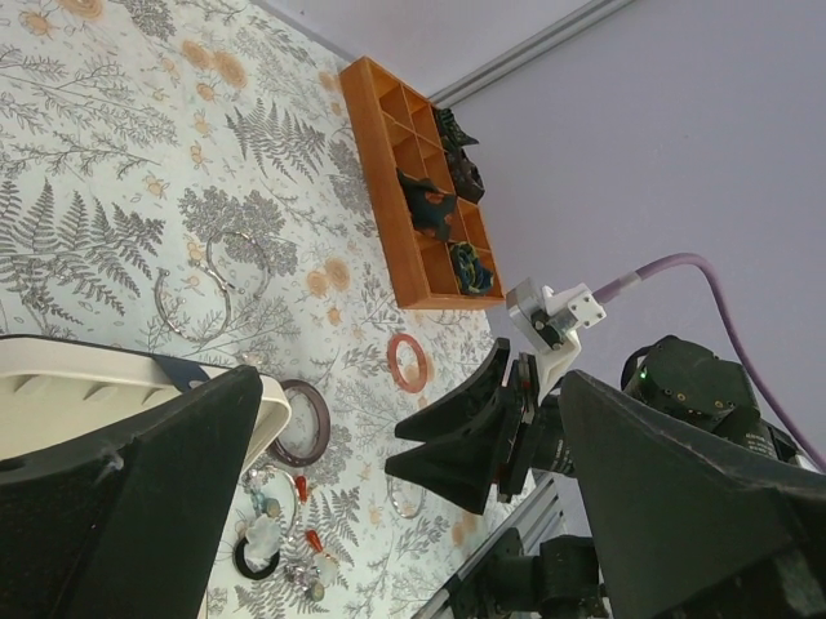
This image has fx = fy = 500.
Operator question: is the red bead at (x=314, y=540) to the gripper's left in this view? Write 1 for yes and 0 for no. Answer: 1
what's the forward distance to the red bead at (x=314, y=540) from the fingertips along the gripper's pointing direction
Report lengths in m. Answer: Roughly 0.044m
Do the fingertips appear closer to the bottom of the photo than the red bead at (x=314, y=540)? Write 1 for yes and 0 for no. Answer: 0
